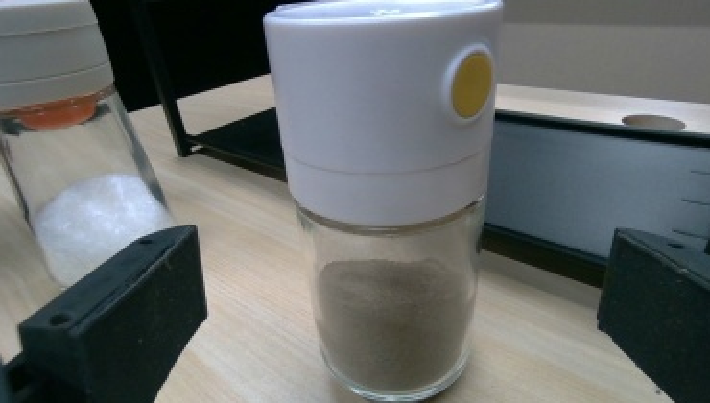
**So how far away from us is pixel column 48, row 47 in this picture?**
It's 185 millimetres away.

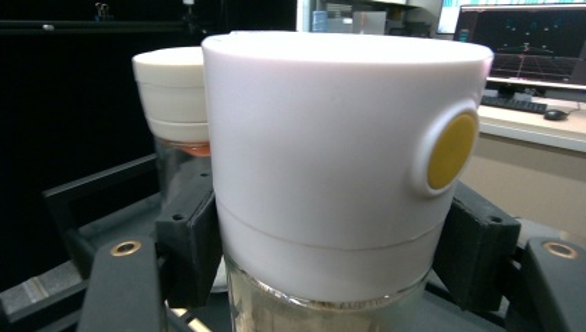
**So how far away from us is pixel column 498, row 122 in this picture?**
It's 1259 millimetres away.

